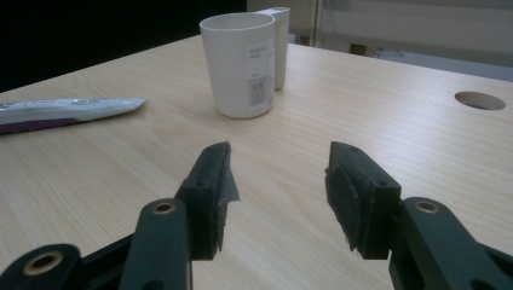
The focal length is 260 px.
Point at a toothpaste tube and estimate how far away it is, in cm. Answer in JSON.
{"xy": [65, 111], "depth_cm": 29.0}
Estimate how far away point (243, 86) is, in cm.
26.4
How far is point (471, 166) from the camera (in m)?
0.218
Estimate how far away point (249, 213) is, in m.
0.189
